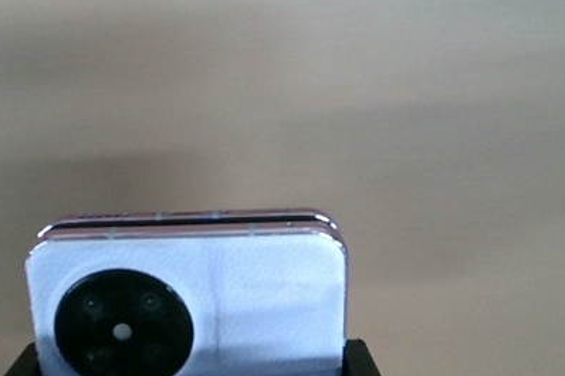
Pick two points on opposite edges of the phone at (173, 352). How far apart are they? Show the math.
Real size ≈ 7.4 cm
Edges: (37, 355), (341, 350)
Size in the image = √((341 − 37)² + (355 − 350)²) = 304 px
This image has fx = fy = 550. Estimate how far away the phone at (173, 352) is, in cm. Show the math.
Depth = focal length × real size ÷ size in the image = 550 × 7.4 ÷ 304 = 13.4 cm
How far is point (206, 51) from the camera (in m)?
0.237
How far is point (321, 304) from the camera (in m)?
0.134
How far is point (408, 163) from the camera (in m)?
0.256
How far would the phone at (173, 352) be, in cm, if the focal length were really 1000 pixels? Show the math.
Depth = focal length × real size ÷ size in the image = 1000 × 7.4 ÷ 304 = 24.3 cm
